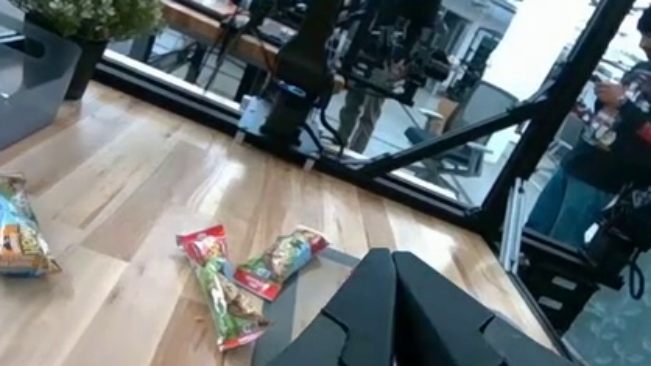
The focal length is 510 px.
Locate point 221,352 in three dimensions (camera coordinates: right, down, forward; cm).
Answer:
(-7.0, 11.6, 34.5)

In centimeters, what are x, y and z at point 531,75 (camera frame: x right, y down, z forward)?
(152.9, -79.6, 365.8)

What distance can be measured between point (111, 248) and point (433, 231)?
0.465 meters

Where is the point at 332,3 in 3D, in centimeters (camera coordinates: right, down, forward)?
(1.0, -22.8, 64.6)

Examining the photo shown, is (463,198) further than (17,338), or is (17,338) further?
(463,198)

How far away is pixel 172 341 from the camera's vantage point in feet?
1.104

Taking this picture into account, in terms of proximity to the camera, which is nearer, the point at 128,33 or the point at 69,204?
the point at 69,204

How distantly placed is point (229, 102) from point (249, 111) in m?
0.049

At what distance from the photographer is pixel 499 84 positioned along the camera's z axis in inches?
147.13

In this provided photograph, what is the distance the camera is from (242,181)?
613 mm

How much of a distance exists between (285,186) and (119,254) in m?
0.286

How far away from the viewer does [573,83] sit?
726 mm

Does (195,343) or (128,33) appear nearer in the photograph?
(195,343)

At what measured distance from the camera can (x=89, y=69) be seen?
0.578 metres

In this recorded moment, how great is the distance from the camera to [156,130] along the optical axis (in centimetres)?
65.1

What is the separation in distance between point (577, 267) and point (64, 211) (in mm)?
756

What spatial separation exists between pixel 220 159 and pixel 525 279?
1.768 feet

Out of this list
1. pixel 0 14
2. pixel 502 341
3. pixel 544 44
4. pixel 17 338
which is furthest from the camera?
pixel 544 44

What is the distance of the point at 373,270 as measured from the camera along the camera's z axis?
0.091 m

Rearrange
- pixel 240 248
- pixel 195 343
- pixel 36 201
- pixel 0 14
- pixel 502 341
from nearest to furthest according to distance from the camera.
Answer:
pixel 502 341, pixel 195 343, pixel 36 201, pixel 240 248, pixel 0 14

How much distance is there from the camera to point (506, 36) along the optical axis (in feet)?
11.994

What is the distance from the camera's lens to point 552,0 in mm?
3526

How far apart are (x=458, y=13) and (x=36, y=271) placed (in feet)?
12.401
